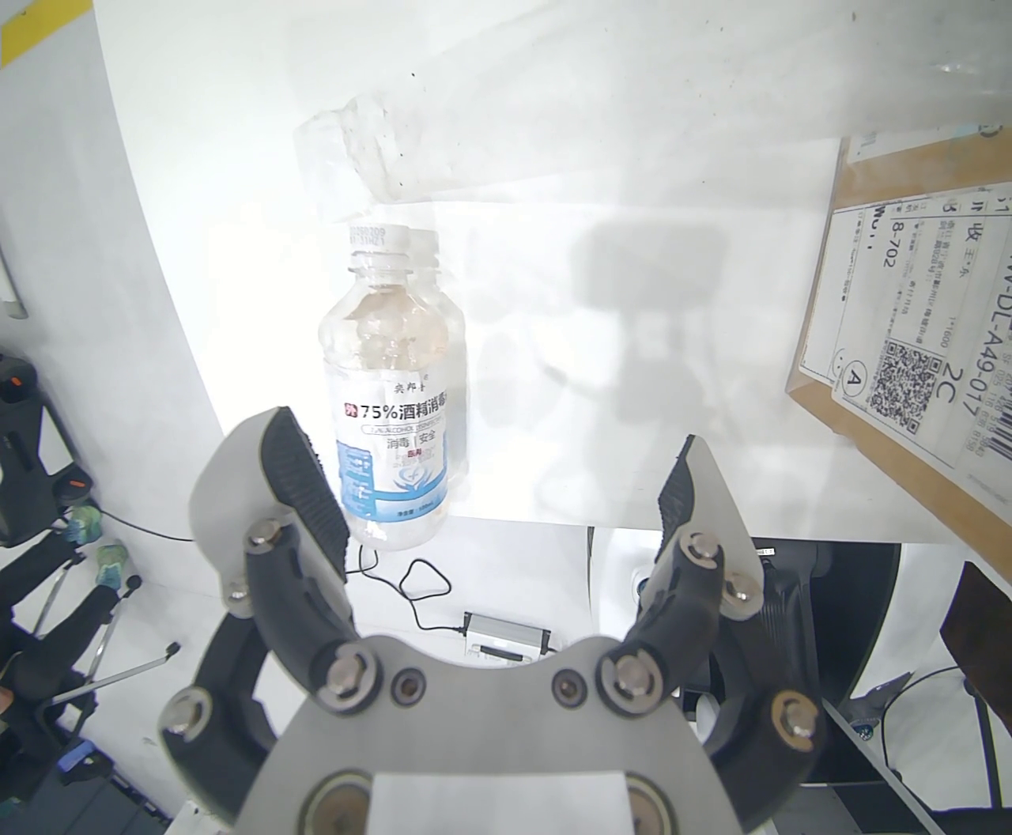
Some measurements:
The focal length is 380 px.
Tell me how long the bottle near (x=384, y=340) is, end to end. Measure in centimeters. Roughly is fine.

about 18 centimetres

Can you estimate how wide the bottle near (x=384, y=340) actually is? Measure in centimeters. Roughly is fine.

about 6 centimetres

